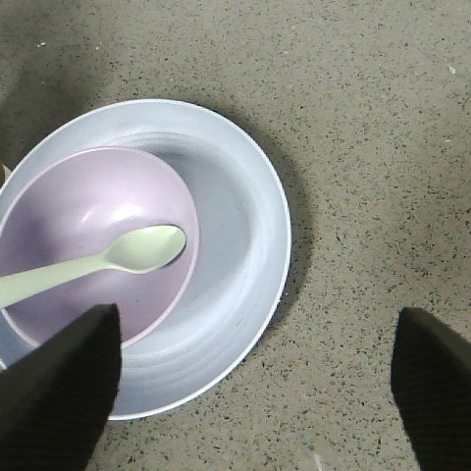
On which side should I place a label so it stays clear of the small pale mint-green plastic spoon located at 141,250, right or left? Right.
Would a person facing the camera need to reach to their right to get the small pale mint-green plastic spoon located at 141,250? Yes.
Pushing the bowl located at 98,193 from its right side in the image, would it travel toward the middle or the edge of the photo? The edge.
